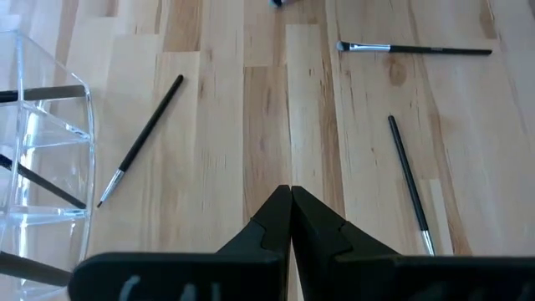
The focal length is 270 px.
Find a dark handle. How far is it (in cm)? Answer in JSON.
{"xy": [138, 145], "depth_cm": 24.4}
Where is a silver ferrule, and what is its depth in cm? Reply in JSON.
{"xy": [355, 47], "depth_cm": 27.2}
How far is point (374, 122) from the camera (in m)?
0.253
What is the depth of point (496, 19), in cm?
28.5
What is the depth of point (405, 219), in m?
0.229
